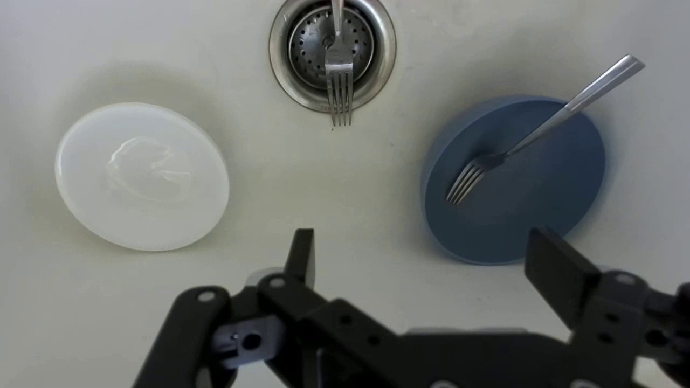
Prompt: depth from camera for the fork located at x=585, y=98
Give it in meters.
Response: ~0.320m

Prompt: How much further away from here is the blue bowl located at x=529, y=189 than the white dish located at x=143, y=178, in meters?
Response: ~0.065m

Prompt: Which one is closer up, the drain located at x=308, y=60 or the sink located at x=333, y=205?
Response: the drain

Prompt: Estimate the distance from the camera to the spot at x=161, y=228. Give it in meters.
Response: ~0.375m

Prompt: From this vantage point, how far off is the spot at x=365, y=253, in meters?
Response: ~0.452m

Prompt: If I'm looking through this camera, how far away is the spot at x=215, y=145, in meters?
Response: ~0.347m

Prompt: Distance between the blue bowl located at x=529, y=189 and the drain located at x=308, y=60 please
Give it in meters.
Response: ~0.260m

